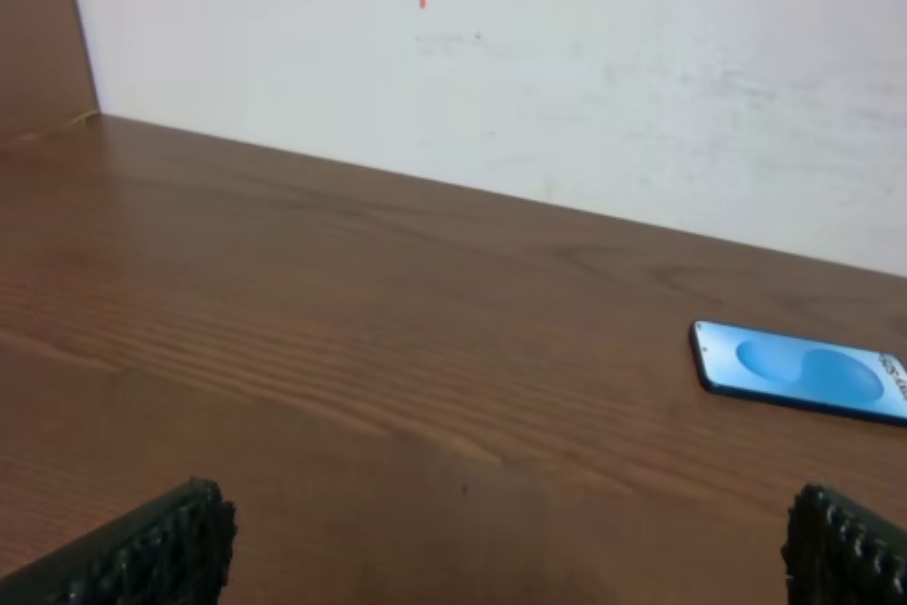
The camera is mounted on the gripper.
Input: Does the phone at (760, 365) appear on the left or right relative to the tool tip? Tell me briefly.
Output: Hmm, right.
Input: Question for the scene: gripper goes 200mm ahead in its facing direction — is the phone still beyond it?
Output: Yep.
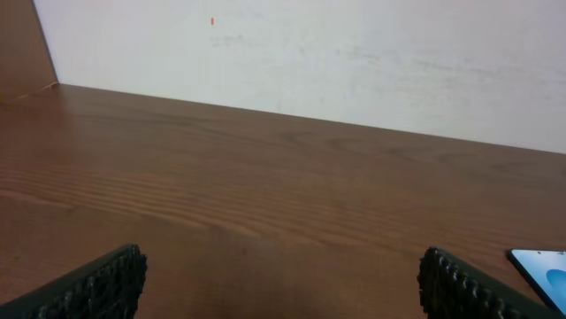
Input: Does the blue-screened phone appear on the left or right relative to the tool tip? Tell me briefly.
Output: Hmm, right.
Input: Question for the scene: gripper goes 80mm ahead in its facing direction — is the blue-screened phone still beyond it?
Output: Yep.
